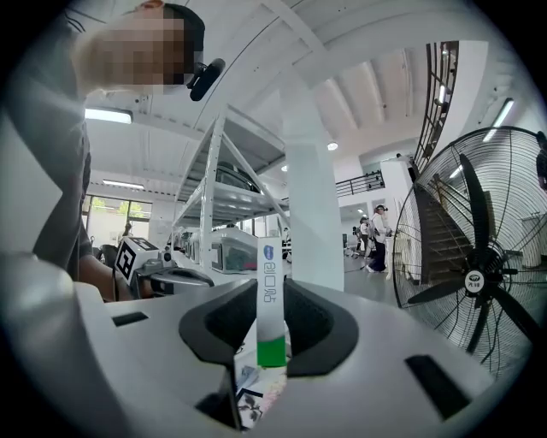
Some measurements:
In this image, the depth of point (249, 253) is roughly 68 centimetres.
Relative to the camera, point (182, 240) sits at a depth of 142 centimetres.
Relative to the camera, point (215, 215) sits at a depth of 116 centimetres.
